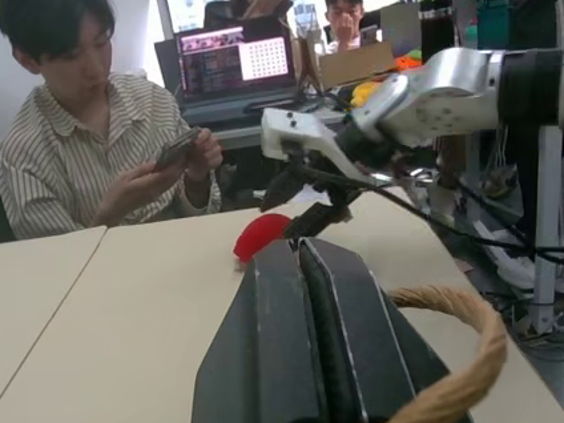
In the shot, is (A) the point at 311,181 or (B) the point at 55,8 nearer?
(A) the point at 311,181

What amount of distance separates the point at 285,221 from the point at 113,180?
1.970ft

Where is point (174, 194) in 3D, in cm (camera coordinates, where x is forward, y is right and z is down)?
(104.2, -21.7, -3.3)

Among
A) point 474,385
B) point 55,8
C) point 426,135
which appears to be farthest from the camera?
point 55,8

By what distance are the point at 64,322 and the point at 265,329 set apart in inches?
20.66

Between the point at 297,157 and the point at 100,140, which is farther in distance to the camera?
the point at 100,140

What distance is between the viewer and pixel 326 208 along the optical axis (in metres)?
0.49

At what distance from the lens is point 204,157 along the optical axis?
92.9 cm

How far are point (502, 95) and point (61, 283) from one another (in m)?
0.51

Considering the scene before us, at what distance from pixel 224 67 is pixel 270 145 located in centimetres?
102.9

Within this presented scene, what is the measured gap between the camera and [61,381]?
437mm

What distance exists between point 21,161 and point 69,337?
0.55 metres

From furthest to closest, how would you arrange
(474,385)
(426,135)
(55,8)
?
(55,8) > (426,135) > (474,385)

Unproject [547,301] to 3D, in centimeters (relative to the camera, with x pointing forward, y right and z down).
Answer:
(134.0, 65.5, 22.4)

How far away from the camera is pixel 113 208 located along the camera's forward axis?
90.9 cm

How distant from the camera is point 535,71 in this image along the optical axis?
38.7 centimetres

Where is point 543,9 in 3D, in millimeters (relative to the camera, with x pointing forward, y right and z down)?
(1192, 572, -444)

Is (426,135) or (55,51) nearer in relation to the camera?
(426,135)

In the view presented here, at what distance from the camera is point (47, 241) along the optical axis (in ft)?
2.52

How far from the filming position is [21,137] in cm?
93.7

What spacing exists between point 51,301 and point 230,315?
1.873 feet

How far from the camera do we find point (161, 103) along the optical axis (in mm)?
1128

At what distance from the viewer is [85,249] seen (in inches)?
27.85
